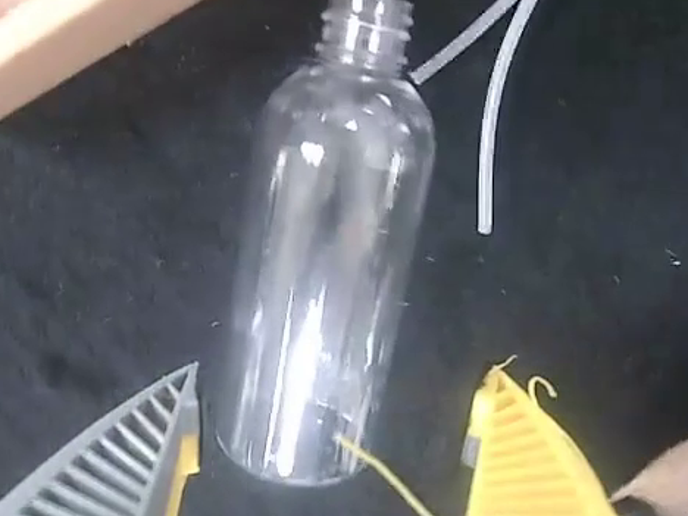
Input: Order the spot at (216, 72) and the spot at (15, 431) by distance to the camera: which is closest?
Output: the spot at (216, 72)
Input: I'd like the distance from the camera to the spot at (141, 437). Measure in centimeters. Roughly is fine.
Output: ~10 cm
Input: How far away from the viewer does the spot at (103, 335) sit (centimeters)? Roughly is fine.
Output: ~21 cm
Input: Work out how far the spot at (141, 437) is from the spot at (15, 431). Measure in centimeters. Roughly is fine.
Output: ~14 cm
